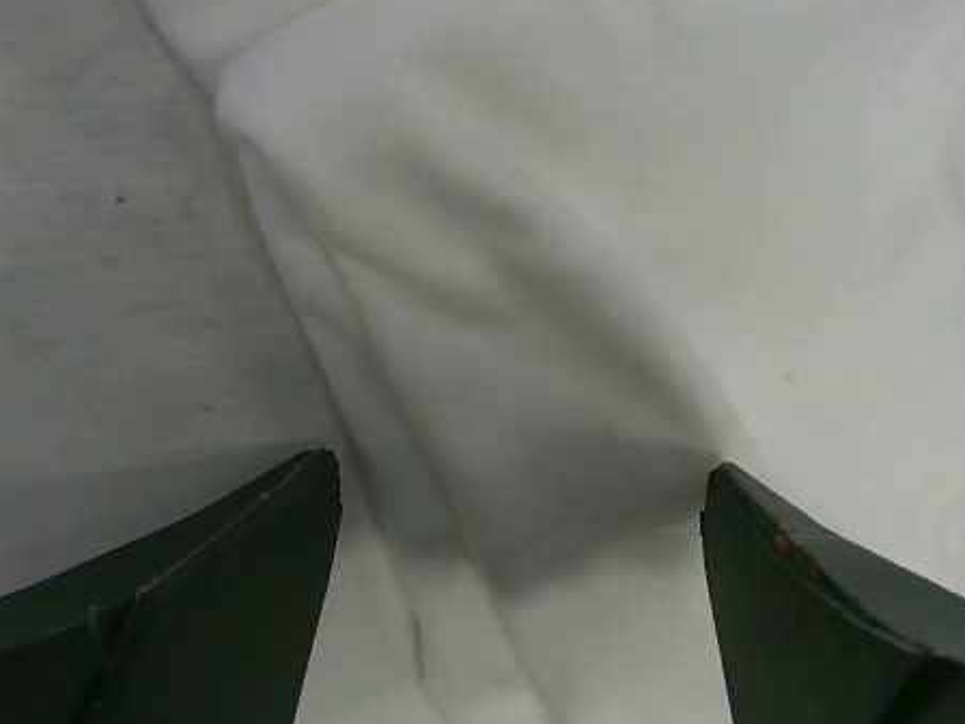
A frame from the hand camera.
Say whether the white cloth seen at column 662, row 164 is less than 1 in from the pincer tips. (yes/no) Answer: No.
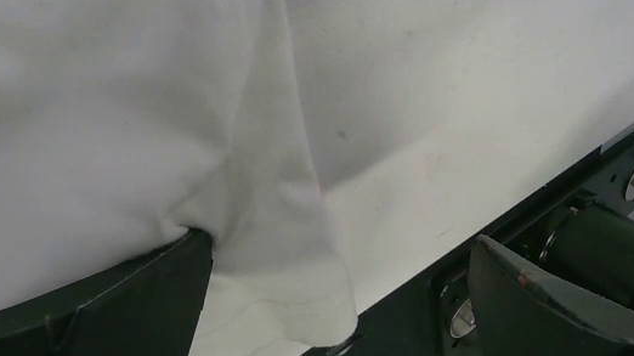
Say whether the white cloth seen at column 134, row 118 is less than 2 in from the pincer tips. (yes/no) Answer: No.
